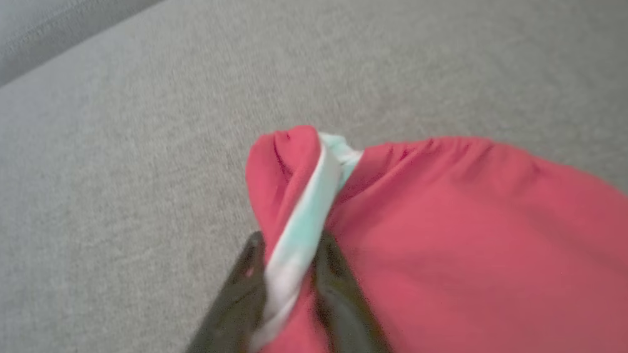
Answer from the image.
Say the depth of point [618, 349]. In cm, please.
7.7 centimeters from the camera.
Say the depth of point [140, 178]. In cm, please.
13.2 centimeters from the camera.
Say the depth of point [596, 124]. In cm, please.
12.0 centimeters from the camera.
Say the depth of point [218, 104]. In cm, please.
14.8 centimeters from the camera.
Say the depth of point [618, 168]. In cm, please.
11.1 centimeters from the camera.
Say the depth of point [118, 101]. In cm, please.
16.2 centimeters from the camera.
